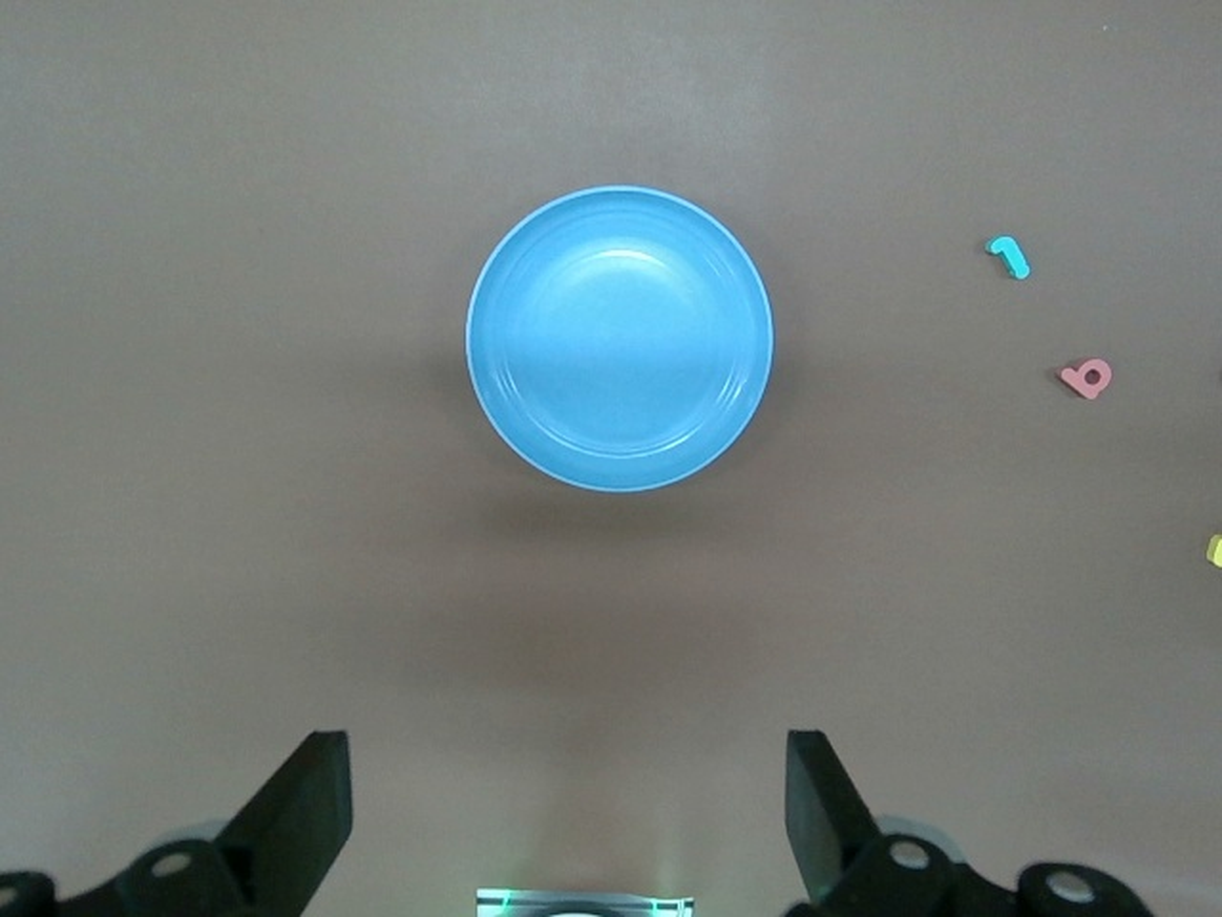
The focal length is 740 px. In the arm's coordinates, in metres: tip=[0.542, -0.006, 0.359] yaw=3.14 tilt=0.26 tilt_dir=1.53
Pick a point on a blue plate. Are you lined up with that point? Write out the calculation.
Blue plate: at (621, 319)
Spot straight below the gripper: (606, 375)
Error right in the picture: about 0.012 m
Error up in the picture: about 0.037 m
Picture right, in the arm's axes = (cos(yaw), sin(yaw)) = (cos(3.14), sin(3.14)) = (-1.000, 0.002)
Picture up, in the arm's axes = (-sin(yaw), cos(yaw)) = (-0.002, -1.000)
Move = error right * picture right + error up * picture up = 0.012 * (-1.000, 0.002) + 0.037 * (-0.002, -1.000) = (-0.012, -0.037) m
Target = tip + move = (0.542, -0.006) + (-0.012, -0.037) = (0.530, -0.043) m
Distance to move = sqrt((-0.012)^2 + (-0.037)^2) = 0.039 m
Lined up (within 0.02 m)? 0.039 >= 0.02, so no
